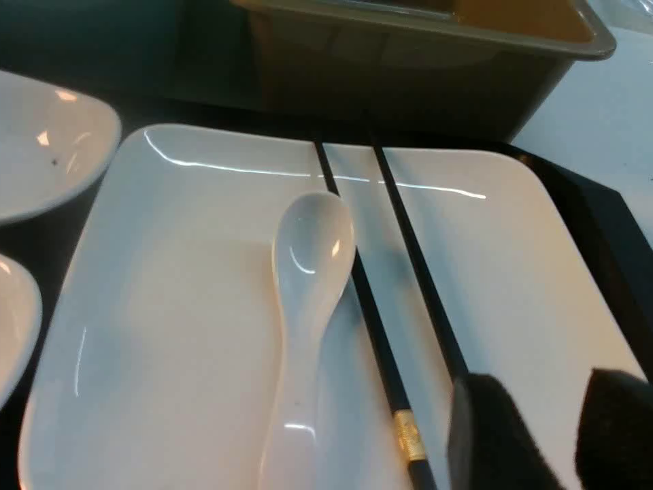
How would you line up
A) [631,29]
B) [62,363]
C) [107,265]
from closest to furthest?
[62,363]
[107,265]
[631,29]

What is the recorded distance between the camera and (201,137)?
33.9 centimetres

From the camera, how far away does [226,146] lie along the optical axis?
13.45 inches

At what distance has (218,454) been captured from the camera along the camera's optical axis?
0.221 m

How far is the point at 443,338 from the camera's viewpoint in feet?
0.879

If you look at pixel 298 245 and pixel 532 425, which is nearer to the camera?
pixel 532 425

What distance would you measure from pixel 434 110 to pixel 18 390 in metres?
0.276

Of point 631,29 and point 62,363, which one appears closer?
point 62,363

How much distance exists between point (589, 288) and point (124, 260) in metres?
0.216

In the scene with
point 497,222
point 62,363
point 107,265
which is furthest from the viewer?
point 497,222

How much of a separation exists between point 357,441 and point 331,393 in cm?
2.2

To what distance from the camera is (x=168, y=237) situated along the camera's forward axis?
0.981 feet

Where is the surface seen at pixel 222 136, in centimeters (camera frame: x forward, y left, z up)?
(34.3, 5.8, 6.0)

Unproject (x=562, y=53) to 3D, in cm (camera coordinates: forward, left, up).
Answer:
(33.6, -12.7, 10.3)

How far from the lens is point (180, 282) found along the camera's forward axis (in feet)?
0.916

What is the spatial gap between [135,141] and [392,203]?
0.138 meters

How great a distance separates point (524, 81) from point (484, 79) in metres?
0.023

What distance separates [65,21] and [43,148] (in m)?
0.073

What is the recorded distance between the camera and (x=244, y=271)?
288mm

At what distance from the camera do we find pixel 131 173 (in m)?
0.314

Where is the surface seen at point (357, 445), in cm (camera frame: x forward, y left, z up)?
(23.0, -1.2, -7.5)

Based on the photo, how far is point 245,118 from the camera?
1.261ft
